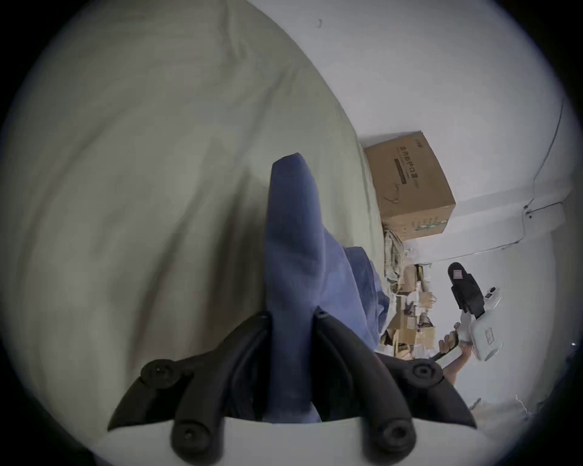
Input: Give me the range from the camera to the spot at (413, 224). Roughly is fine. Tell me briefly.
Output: That's 96 centimeters.
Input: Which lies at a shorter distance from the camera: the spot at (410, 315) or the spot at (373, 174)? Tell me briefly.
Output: The spot at (373, 174) is closer.
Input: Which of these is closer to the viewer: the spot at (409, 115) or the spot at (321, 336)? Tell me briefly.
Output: That would be the spot at (321, 336).
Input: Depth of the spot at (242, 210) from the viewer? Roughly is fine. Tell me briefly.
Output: It's 13 centimeters away.
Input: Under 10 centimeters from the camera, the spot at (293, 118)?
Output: no
